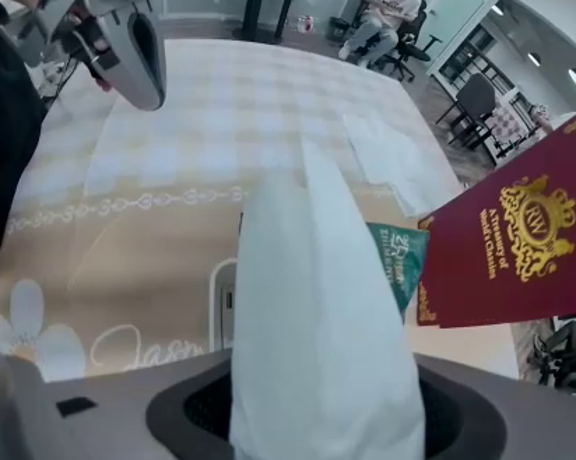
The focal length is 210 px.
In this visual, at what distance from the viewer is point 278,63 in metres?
0.387

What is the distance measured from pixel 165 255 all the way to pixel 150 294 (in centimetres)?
4.1

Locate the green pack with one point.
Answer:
(397, 262)

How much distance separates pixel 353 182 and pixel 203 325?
0.261 metres

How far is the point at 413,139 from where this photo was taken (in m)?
0.396

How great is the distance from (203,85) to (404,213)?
0.387 m

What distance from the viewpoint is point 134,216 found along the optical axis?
0.699ft

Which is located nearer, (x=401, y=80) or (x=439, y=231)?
(x=439, y=231)

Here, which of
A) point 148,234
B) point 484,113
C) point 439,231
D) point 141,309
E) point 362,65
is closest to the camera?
point 141,309

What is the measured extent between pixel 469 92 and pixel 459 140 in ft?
2.450

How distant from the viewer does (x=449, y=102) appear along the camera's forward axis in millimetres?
2635

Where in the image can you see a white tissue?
[323, 312]

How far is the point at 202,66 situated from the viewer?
334mm

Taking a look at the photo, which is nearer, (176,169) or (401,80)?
(176,169)

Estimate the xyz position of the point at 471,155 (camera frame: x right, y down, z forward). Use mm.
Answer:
(2355, -1046, 2071)

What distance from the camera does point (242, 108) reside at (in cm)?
30.8

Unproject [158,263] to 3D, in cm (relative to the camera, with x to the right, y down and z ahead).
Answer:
(-13.1, 3.1, 20.1)

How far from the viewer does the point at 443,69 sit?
9.184 feet

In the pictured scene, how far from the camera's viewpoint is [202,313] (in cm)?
19.2
